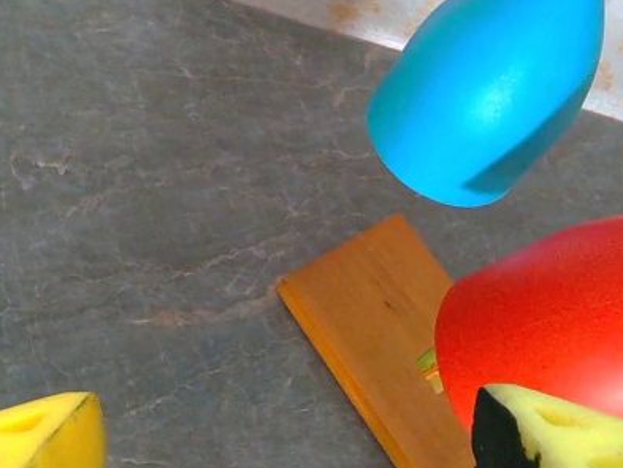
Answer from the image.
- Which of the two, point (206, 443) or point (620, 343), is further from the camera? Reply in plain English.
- Point (206, 443) is farther.
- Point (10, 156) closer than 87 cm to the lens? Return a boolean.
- True
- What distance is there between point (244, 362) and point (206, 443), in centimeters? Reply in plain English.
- About 5.4 cm, straight-line.
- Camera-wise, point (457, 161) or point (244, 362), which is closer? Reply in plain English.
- Point (457, 161).
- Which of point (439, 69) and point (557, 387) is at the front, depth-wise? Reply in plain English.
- That's point (557, 387).
